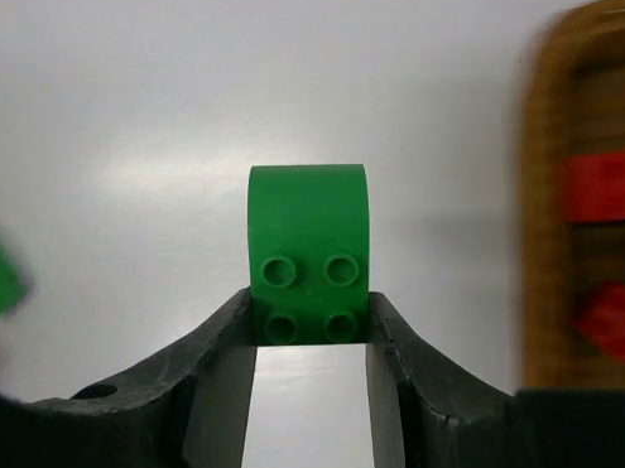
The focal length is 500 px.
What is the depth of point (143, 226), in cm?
31.6
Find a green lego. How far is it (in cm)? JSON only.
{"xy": [307, 212], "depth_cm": 13.0}
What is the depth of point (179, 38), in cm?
30.5
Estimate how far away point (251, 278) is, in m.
0.135
